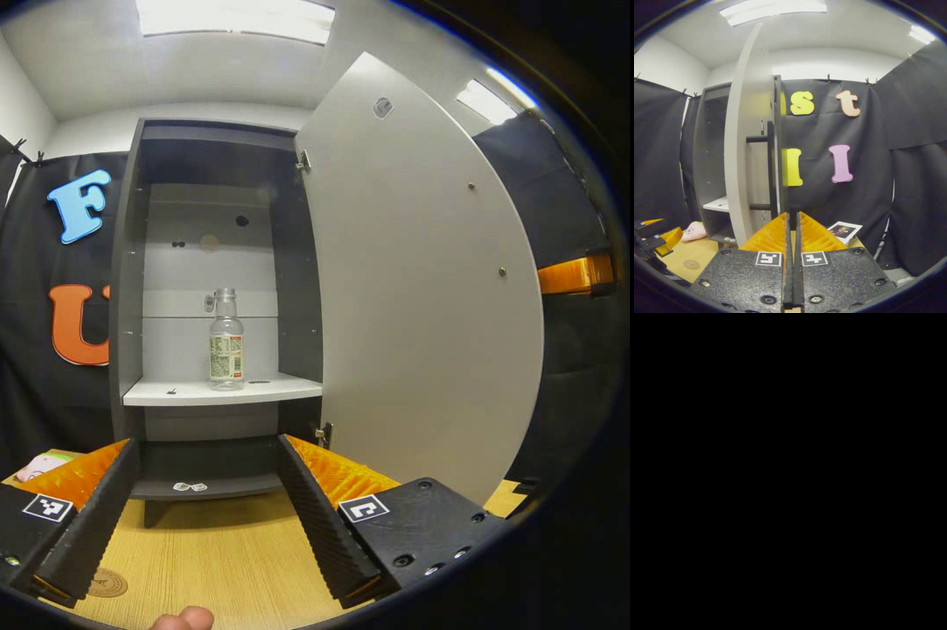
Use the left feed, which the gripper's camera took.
- What depth does the camera see point 74,125 at? Roughly is fine.
- Maybe 90 cm.
- Is the distance from the camera to the white shelf at 206,395 smaller than the distance from the camera to the door at 420,280? Yes or no?
- No
- Tell me the distance between the camera and the bottle at 226,339. Roughly is fine.
- Estimated at 47 cm.
- Estimate how far the white shelf at 206,395 lies from point 255,162 in the physical scene. Roughly is fine.
- Straight line: 61 cm.
- Estimate the camera's range to point 30,408. Roughly is fine.
- The depth is 51 cm.
- Estimate the distance from the camera to point 89,380. Roughly is fine.
- Its depth is about 63 cm.
